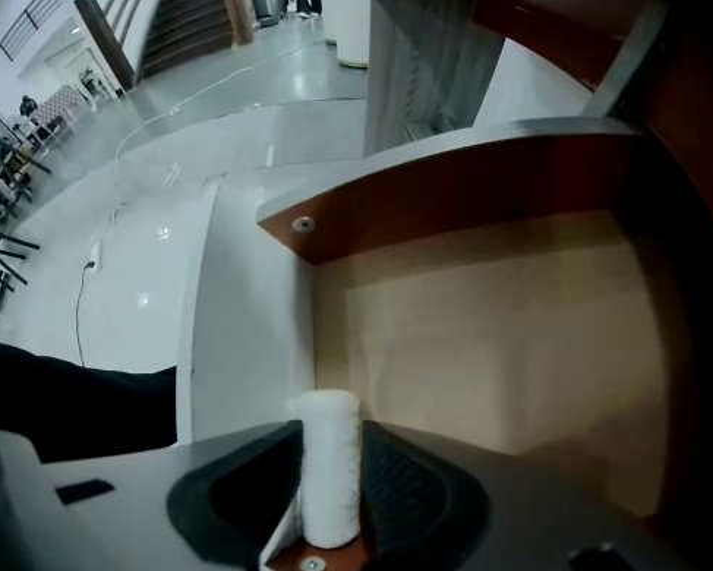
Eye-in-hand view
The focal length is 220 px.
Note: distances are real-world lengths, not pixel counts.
Now find how far pixel x=286, y=199 is from pixel x=254, y=128. Round it.

About 0.98 metres apart.

Please tell me the depth of pixel x=164, y=199 as seen from the camera. Round it.

0.86 metres or so.

How far off is pixel x=166, y=262 from pixel x=164, y=199? Round it.

About 0.42 metres apart.

If I drew a straight line from pixel x=164, y=144 to pixel x=273, y=120, how long would it be? Round it.

approx 0.51 metres

Please tell me whether pixel x=240, y=172 or pixel x=273, y=120 is farther from the camera.

Probably pixel x=240, y=172.

What's the camera depth reading for pixel x=164, y=144? Round it.

0.70 metres.

How far is pixel x=254, y=128 beyond pixel x=286, y=199 as seen from the camera? Round it.

It's 0.67 metres farther away.

depth from camera for pixel x=166, y=262
Round it.

It's about 0.72 metres away.

